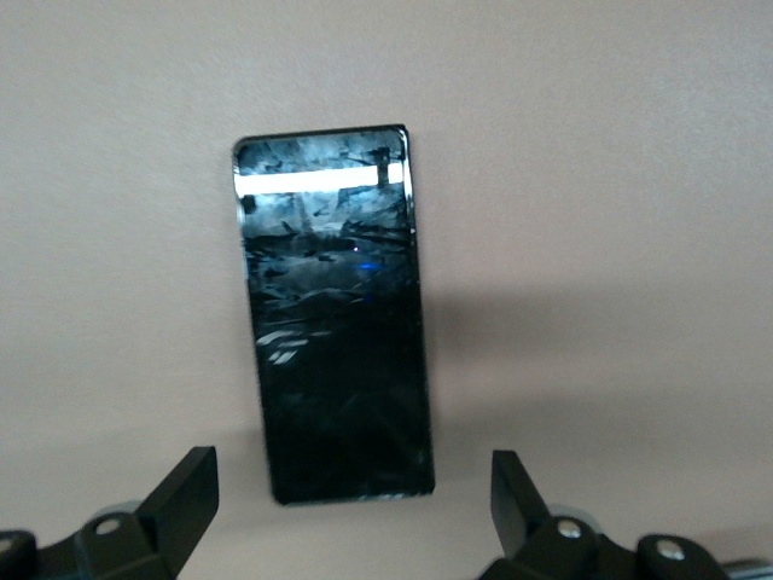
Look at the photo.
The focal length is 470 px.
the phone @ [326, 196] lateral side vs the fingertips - Left
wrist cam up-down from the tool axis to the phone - Up by 9.4cm
